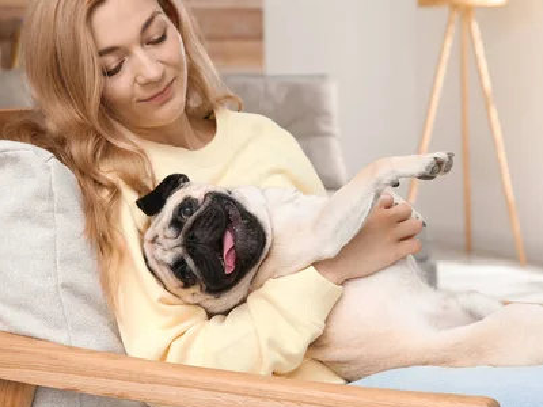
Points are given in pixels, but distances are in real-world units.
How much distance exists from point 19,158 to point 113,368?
1.24 ft

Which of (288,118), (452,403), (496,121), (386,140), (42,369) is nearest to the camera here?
(452,403)

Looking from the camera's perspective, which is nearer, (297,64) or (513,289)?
(513,289)

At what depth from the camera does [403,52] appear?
6.99 meters

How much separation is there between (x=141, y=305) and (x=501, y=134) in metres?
4.81

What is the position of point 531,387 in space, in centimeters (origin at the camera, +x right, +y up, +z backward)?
(35, -25, -153)

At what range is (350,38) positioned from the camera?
7.04 metres

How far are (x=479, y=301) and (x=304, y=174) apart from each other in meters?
0.40

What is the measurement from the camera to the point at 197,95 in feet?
7.02

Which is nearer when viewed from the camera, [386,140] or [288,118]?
[288,118]

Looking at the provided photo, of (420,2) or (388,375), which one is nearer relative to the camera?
(388,375)

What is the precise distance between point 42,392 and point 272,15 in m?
5.72

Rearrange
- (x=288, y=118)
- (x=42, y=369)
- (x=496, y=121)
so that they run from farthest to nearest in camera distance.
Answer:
(x=496, y=121), (x=288, y=118), (x=42, y=369)

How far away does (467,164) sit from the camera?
20.8 feet

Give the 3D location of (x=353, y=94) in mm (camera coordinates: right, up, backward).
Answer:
(520, 693, -7077)

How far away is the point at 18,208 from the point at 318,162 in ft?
9.26

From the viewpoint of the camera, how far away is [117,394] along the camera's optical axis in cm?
148

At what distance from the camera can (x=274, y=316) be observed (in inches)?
65.0

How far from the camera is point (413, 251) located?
71.5 inches

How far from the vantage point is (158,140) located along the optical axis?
197cm

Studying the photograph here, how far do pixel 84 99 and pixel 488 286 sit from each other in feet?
12.0

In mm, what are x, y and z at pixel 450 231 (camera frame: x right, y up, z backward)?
(1055, -164, -6633)

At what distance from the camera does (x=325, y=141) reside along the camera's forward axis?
4.47m
